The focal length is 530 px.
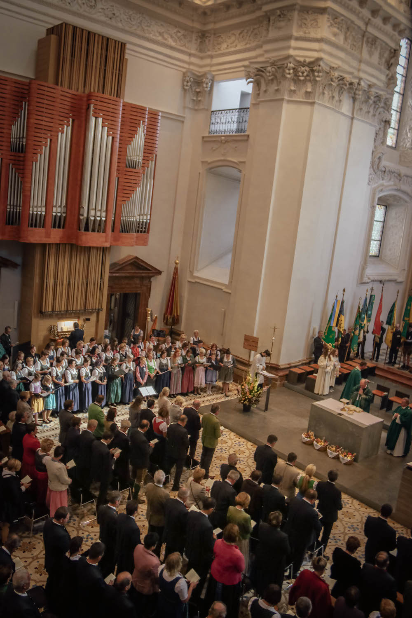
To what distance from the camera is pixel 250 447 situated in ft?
37.3

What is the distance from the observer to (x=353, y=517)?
30.3 ft

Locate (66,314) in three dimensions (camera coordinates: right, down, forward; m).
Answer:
(-3.76, 0.14, 14.27)

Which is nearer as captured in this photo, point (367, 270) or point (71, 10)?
point (71, 10)

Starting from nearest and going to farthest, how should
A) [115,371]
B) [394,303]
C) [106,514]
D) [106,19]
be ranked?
[106,514]
[115,371]
[106,19]
[394,303]

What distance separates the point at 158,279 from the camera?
17.4m

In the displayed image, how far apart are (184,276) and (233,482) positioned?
37.1ft

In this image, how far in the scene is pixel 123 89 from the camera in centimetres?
1388

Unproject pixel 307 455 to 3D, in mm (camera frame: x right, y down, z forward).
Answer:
(2114, 3057, 11031)

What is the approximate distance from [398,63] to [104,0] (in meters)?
9.31

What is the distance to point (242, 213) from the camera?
52.1ft

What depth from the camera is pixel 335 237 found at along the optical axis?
16.2 m

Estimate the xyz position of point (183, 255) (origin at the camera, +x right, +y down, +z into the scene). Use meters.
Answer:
(-0.74, -1.80, 17.77)

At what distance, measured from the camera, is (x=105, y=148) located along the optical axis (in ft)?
44.1

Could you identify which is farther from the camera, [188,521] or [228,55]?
[228,55]

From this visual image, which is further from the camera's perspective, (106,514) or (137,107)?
(137,107)

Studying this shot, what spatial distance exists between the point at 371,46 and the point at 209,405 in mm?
11368

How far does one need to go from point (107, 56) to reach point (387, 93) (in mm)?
8654

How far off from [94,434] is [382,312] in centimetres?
1499

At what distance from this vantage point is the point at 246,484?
7176mm

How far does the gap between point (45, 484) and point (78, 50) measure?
10314mm

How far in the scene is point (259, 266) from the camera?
50.0 ft

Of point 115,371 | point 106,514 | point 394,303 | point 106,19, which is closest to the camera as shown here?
point 106,514
